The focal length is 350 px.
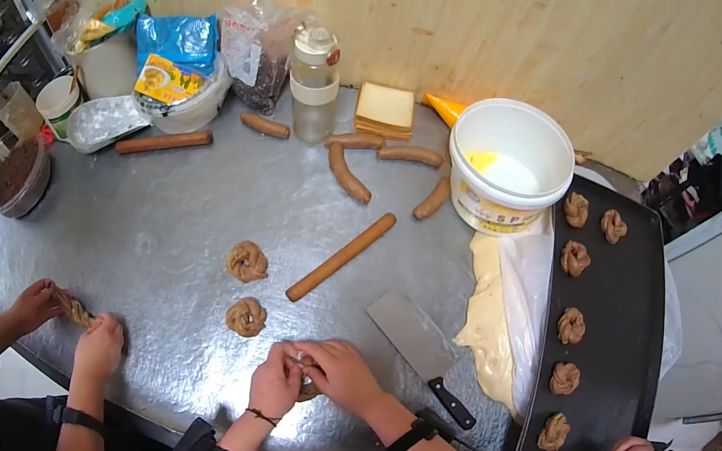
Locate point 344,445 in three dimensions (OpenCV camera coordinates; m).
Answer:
(-0.019, 0.372, 0.508)

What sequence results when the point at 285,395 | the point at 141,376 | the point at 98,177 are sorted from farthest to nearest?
the point at 98,177, the point at 141,376, the point at 285,395

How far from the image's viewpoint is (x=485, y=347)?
593mm

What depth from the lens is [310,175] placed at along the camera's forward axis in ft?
2.25

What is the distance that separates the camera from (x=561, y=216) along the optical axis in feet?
2.10

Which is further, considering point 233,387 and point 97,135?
point 97,135

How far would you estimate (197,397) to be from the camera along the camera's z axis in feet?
1.65

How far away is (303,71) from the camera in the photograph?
21.66 inches

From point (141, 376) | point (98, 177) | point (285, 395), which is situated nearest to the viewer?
point (285, 395)

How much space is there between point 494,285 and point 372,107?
453 millimetres

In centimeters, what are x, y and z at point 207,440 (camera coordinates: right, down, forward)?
(-19.4, 29.0, 36.9)

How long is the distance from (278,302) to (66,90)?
712 mm

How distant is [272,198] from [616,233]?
29.94 inches

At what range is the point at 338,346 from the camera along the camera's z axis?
514 millimetres

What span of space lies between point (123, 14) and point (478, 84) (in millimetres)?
810

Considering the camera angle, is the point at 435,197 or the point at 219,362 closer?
the point at 219,362

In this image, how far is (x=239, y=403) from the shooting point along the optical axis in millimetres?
512

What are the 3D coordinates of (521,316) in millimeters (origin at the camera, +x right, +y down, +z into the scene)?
(295, 168, 581)

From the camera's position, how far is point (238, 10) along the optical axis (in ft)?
1.84

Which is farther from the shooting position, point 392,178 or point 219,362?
point 392,178

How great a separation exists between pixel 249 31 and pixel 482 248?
632 millimetres

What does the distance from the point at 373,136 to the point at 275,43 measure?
0.29 meters

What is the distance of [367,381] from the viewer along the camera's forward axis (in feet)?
1.57
